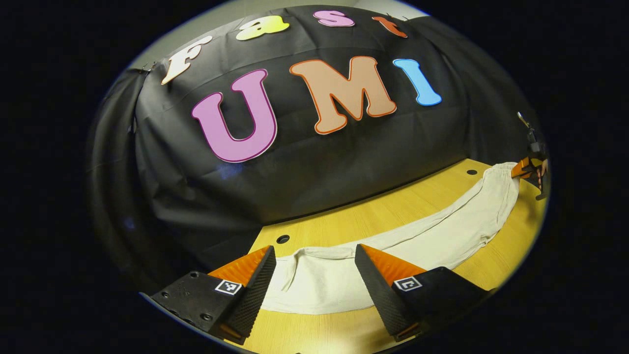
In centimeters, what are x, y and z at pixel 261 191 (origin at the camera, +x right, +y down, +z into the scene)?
(-19.4, 4.4, 54.6)

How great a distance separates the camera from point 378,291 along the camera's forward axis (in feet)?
0.238

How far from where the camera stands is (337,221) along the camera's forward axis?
53.7cm

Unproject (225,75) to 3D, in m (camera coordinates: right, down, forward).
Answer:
(-0.312, -0.418, 0.362)

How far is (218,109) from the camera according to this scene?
40.4 centimetres

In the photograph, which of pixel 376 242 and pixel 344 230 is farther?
pixel 344 230

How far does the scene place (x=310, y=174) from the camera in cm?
53.6

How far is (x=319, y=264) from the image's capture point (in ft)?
1.136

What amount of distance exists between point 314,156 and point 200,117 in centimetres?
44.7

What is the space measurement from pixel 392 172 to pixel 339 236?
0.341m

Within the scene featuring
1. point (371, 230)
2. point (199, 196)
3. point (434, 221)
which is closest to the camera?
point (434, 221)

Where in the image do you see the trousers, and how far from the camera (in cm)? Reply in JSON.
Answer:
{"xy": [442, 235], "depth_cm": 26.4}

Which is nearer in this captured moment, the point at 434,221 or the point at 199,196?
the point at 434,221

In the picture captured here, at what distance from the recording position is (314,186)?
557 millimetres

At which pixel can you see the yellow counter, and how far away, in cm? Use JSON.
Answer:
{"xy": [393, 206], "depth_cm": 49.0}

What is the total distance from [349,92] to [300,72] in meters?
0.178

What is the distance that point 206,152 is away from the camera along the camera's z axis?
0.455 meters

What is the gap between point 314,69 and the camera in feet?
1.284

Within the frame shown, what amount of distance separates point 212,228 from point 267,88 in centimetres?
66.7
